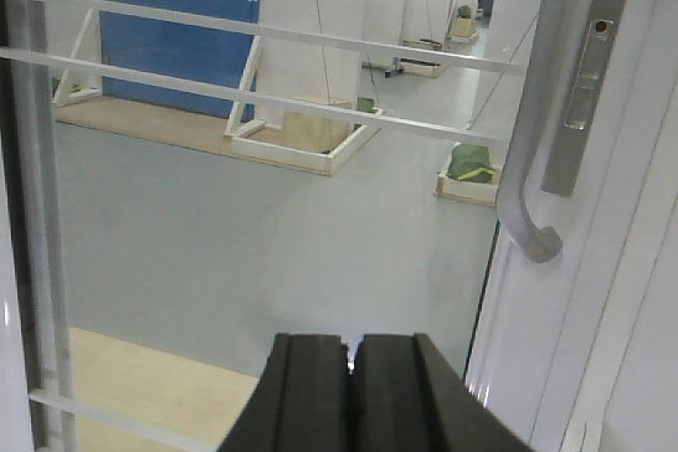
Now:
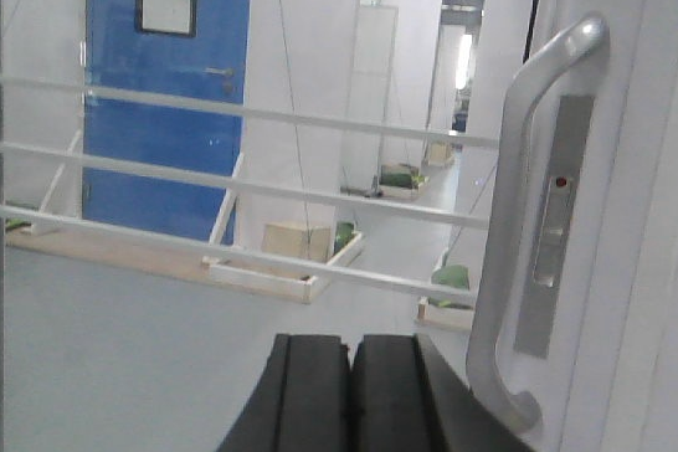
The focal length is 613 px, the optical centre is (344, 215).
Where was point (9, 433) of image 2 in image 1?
[64, 273]
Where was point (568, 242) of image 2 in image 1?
[602, 86]
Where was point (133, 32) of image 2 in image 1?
out of view
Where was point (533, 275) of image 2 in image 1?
[565, 119]
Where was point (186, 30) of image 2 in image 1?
out of view
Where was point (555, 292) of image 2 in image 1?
[585, 135]
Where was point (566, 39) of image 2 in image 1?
out of view
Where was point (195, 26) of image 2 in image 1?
out of view
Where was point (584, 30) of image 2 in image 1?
out of view
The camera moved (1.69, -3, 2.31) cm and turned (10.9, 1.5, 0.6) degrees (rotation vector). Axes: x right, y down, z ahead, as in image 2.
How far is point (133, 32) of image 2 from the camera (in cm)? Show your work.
Match in image 1: out of view, so can't triangulate
Depth ~ 57.5 cm
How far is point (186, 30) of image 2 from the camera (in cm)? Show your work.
Match in image 1: out of view, so can't triangulate
Depth ~ 55.9 cm
